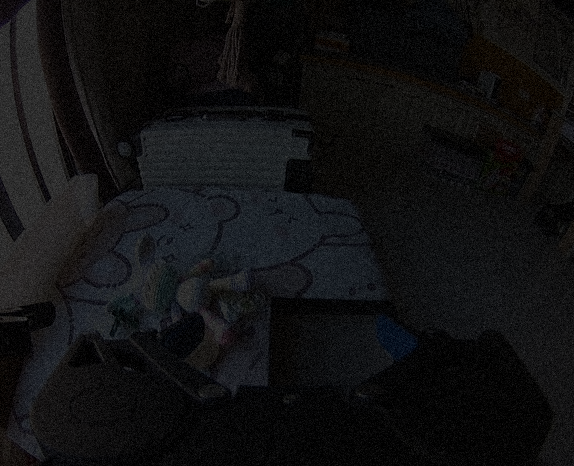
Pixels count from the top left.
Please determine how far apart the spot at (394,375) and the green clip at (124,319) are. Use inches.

roughly 15.7 in

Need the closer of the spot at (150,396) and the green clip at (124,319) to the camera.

the spot at (150,396)

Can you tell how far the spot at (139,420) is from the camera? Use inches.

roughly 1.6 in

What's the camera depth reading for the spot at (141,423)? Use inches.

roughly 1.5 in

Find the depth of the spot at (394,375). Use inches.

roughly 2.4 in

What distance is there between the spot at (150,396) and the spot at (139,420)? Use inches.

roughly 0.3 in

